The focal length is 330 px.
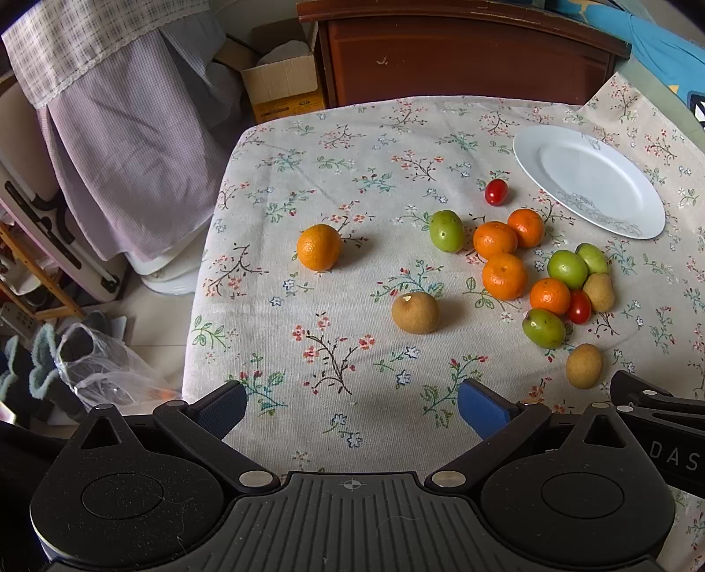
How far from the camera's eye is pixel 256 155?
1.149 ft

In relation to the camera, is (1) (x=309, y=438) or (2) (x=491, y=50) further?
(2) (x=491, y=50)

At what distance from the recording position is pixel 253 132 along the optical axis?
37.6 cm

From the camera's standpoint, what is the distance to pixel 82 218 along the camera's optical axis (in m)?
0.452

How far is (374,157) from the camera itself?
0.328m

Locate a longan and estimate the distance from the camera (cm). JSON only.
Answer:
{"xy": [415, 313], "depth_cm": 19.6}

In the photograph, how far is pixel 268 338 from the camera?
8.59 inches

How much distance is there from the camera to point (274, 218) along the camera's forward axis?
288 millimetres

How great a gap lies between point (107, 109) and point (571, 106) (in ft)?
2.382

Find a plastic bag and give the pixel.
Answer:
(102,370)

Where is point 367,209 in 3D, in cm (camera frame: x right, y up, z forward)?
(1.3, 8.3, 28.3)

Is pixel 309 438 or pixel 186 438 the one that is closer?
pixel 186 438

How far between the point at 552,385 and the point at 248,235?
265mm

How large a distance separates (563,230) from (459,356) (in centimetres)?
17.1

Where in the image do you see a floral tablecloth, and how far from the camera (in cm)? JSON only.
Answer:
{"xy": [353, 352], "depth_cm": 20.8}

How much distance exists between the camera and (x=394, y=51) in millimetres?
327

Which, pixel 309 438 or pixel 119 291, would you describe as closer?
pixel 309 438

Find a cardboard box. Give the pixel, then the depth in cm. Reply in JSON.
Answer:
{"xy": [282, 84], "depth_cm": 45.7}

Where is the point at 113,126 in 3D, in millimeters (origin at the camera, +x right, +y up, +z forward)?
(-376, 277, 355)

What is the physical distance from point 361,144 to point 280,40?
0.547 metres

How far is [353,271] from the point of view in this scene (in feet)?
0.807
